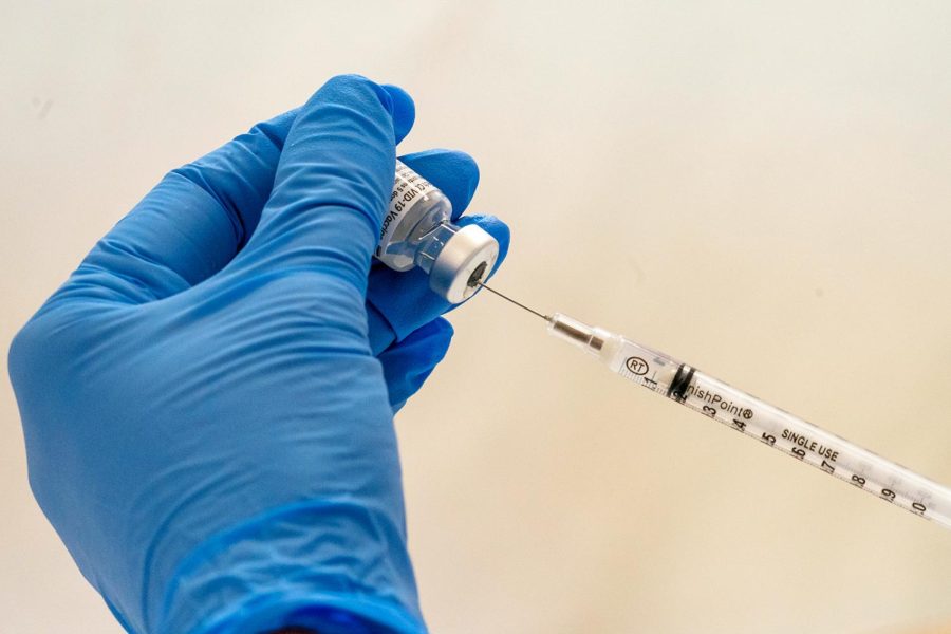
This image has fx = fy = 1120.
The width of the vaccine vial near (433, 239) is 1.3 centimetres.
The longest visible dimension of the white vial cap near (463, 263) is 1.3 centimetres.
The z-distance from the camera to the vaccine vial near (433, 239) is 20.1 centimetres.
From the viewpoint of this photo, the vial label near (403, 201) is 19.9 centimetres away.
